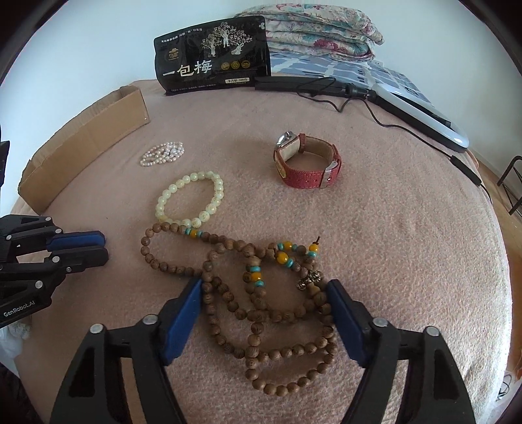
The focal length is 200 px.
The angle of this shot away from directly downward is 38 deg.
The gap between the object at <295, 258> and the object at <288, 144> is 5.1 centimeters.
